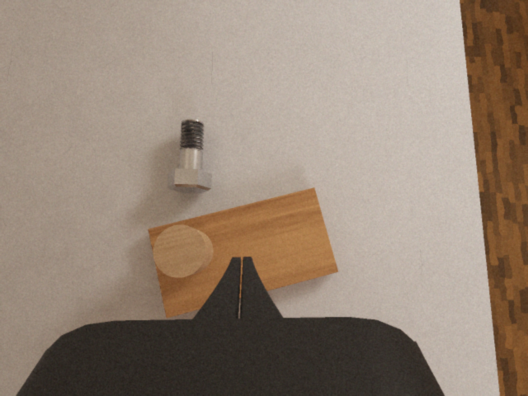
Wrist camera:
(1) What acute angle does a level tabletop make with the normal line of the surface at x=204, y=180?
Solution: Roughly 30 degrees.
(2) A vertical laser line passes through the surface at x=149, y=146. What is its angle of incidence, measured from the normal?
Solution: Roughly 0 degrees.
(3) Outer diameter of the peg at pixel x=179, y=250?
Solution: Roughly 3.5 cm.
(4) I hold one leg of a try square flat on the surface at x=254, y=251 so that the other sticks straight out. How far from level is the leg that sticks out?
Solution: Roughly 90 degrees.
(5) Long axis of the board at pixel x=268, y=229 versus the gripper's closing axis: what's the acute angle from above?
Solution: Roughly 14 degrees.
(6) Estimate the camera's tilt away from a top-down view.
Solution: Roughly 9 degrees.
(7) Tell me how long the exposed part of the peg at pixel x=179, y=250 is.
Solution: Roughly 4.4 cm.
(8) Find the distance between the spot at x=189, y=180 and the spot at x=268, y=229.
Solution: Roughly 7.5 cm.
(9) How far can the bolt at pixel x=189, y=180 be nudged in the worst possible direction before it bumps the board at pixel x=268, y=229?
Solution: Roughly 1.9 cm.
